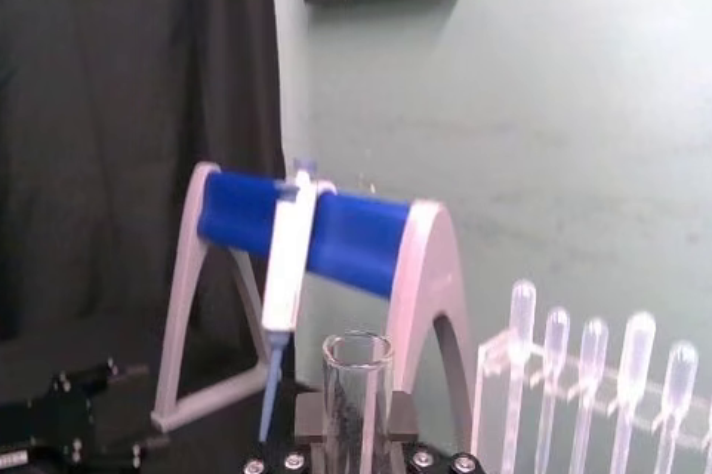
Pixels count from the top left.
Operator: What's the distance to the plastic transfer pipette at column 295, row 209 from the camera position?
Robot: 0.458 m
